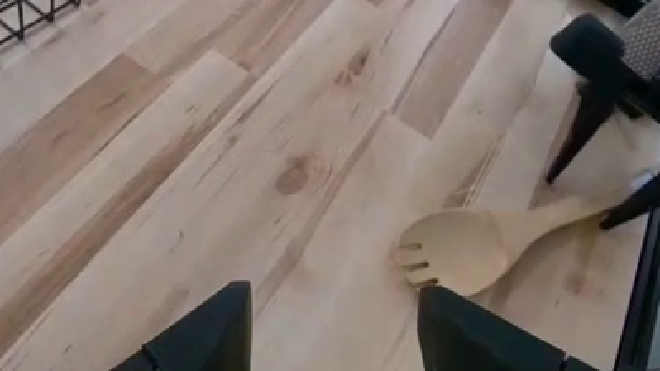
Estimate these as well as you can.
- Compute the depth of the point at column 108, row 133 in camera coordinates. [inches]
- approx. 13.8 inches
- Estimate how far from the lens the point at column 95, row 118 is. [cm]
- approx. 35.3 centimeters
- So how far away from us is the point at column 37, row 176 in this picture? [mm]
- approx. 318 millimeters
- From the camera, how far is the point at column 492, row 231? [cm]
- approx. 41.6 centimeters
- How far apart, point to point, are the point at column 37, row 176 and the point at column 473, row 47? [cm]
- approx. 40.4 centimeters
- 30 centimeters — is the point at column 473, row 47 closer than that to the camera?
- no
